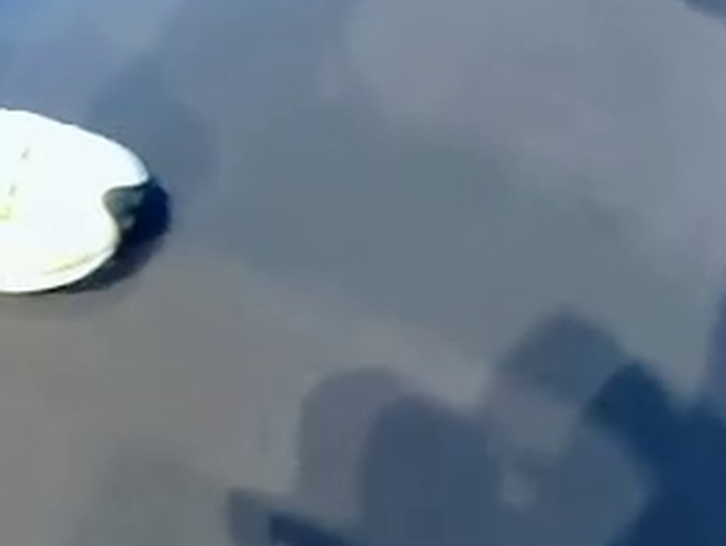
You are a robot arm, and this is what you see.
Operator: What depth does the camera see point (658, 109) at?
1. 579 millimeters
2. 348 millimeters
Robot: 2
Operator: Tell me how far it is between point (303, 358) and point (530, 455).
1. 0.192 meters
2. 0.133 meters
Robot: 2
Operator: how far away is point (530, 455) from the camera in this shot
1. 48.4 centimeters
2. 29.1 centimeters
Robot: 2
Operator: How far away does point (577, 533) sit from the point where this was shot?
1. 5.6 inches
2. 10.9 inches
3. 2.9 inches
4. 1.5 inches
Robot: 2
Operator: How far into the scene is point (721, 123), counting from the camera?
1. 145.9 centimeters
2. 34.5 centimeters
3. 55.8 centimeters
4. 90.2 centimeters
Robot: 2
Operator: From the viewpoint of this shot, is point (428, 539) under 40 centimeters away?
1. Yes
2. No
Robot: 1
